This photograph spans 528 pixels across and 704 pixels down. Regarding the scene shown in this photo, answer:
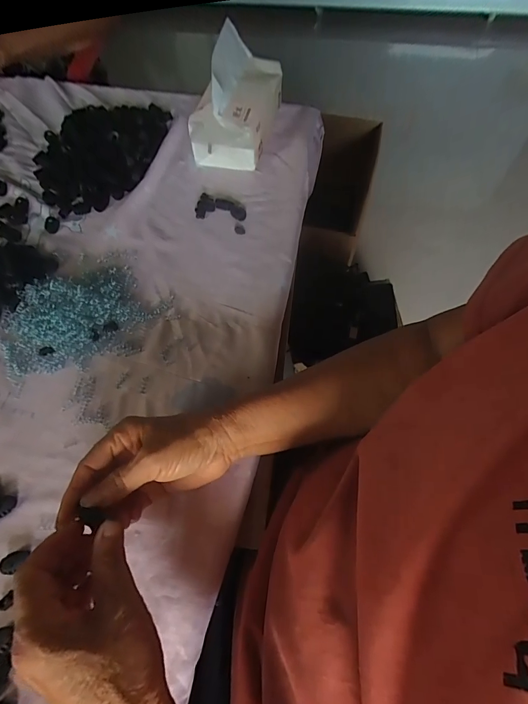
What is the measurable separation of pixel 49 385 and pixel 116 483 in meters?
0.172

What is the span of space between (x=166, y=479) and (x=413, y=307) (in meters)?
1.667

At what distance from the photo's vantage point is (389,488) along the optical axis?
234 mm

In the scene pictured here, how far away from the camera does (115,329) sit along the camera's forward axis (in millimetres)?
418

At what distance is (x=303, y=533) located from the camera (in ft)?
0.894

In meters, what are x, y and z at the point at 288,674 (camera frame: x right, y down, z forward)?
(0.016, 0.201, 0.234)

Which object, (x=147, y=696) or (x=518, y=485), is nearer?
(x=518, y=485)

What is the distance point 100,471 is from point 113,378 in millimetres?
125

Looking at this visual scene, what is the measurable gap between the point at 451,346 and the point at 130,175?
0.456 metres

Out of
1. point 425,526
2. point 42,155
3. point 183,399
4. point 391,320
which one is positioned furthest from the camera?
point 391,320

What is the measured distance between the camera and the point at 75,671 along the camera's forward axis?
20.7cm

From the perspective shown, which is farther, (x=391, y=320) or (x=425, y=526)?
(x=391, y=320)

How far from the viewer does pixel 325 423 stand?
331 millimetres

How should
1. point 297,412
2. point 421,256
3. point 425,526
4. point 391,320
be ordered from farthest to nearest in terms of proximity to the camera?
point 421,256 → point 391,320 → point 297,412 → point 425,526

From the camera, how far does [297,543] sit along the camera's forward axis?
0.881 ft

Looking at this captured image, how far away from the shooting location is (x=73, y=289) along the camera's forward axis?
421 millimetres

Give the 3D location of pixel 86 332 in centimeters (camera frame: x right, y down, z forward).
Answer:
(-19.4, -2.2, 40.9)

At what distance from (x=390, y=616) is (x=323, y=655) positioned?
62mm

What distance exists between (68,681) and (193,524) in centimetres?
13.8

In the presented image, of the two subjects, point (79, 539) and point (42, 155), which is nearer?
point (79, 539)

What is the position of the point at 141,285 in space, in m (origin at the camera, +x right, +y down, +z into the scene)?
(-0.145, -0.079, 0.444)

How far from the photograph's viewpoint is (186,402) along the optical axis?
1.253 ft

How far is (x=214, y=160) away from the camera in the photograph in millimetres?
513
